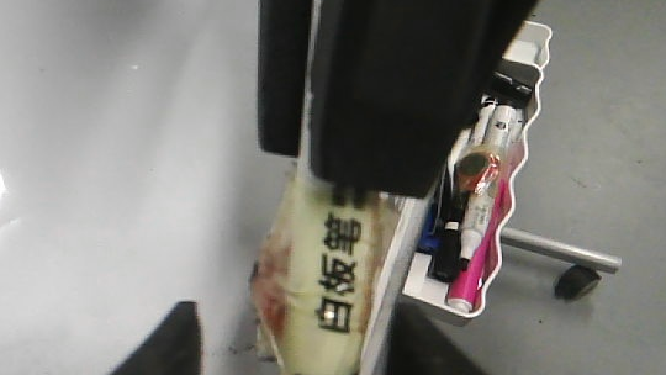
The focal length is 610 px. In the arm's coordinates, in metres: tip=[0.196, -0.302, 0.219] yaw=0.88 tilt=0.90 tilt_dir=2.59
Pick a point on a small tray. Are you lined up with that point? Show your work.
Small tray: at (480, 236)
Spot straight below the gripper: (293, 345)
Gap right in the image ≈ 0.080 m
Gap up in the image ≈ 0.131 m
Image right, in the arm's axes = (cos(yaw), sin(yaw)) = (cos(0.88), sin(0.88)) = (0.637, 0.771)
Image up, in the arm's axes = (-sin(yaw), cos(yaw)) = (-0.771, 0.637)
Move = gap right · image right + gap up · image up = 0.080 · (0.637, 0.771) + 0.131 · (-0.771, 0.637) = (-0.050, 0.145) m
Target = tip + move = (0.196, -0.302) + (-0.050, 0.145) = (0.146, -0.157) m
Distance to move = √((-0.050)² + 0.145²) = 0.153 m
Lined up (within 0.02 m)? 0.153 ≥ 0.02, so no
